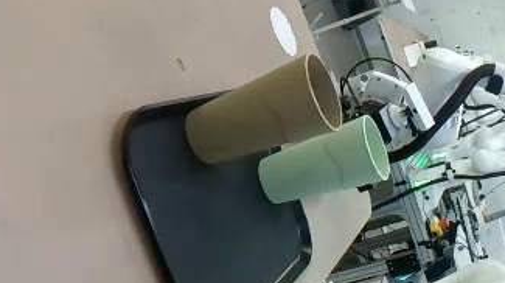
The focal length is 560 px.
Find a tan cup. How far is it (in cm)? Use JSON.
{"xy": [286, 106], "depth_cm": 55.2}
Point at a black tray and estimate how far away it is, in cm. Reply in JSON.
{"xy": [232, 249], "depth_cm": 63.8}
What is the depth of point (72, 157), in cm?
44.3
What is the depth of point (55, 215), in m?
0.407
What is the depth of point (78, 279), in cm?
41.1
